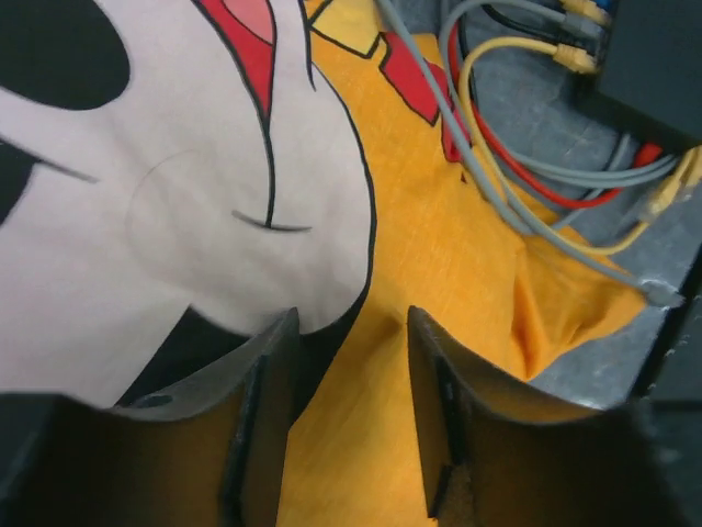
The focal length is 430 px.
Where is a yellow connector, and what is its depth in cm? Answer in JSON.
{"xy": [576, 59], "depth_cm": 32.4}
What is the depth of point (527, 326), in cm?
26.5
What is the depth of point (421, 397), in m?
0.12
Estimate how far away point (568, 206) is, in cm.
32.0
